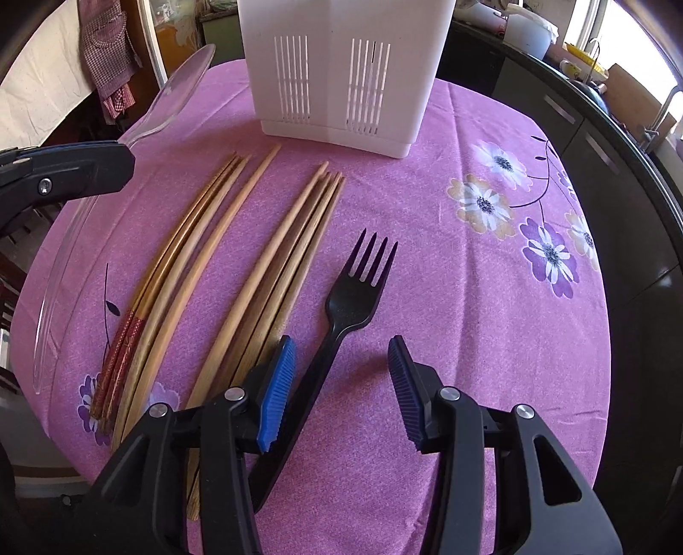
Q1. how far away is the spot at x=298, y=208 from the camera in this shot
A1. 163 millimetres

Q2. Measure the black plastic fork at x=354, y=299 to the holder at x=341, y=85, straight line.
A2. 142 millimetres

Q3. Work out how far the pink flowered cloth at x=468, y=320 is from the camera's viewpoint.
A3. 136 millimetres

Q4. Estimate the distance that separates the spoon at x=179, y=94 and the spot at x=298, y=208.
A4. 341 millimetres

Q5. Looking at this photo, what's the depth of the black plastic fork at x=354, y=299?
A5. 138 millimetres

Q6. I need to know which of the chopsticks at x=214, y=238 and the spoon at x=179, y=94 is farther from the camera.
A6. The spoon

